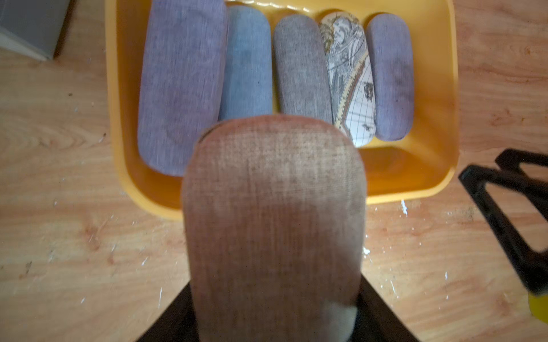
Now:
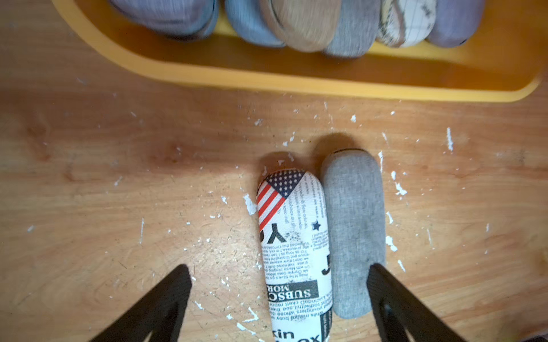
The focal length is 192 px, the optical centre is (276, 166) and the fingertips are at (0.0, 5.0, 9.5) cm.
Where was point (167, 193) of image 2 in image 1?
[179, 267]
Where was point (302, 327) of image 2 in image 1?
out of view
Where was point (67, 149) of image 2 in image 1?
[111, 241]
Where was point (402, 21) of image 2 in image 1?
[349, 135]
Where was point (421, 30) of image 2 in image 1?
[364, 139]
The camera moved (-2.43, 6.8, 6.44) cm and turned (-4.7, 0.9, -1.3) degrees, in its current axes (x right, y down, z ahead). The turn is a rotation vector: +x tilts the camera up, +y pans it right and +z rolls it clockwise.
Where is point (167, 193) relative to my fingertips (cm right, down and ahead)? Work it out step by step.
Same point in image 1: (179, 267)
Lens distortion: small, but non-square pixels can throw off triangulation
Depth by eye ≈ 16.6 cm
Right of the camera = (x - centre x) · depth / focal length = (167 - 276) · 16.6 / 192 = -9.4 cm
Down from the camera = (y - centre y) · depth / focal length = (193 - 166) · 16.6 / 192 = 2.3 cm
Offset = (right, down, depth) - fingertips = (-9.4, 2.3, 16.6) - (0.0, 5.0, 9.5) = (-9.4, -2.7, 7.1) cm
Is that point where the fingertips would close? no
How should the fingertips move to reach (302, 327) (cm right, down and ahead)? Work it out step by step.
Same point in image 1: out of view, so can't triangulate
Depth by eye ≈ 16.6 cm
Right of the camera ≈ 2.2 cm
Down from the camera ≈ 13.1 cm
Offset = (right, down, depth) - fingertips = (2.2, 13.1, 16.6) - (0.0, 5.0, 9.5) = (2.2, 8.1, 7.1) cm
Is that point where the fingertips would close? no
